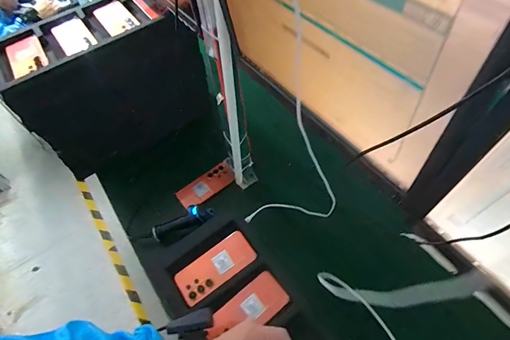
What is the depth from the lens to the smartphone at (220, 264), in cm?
65.4
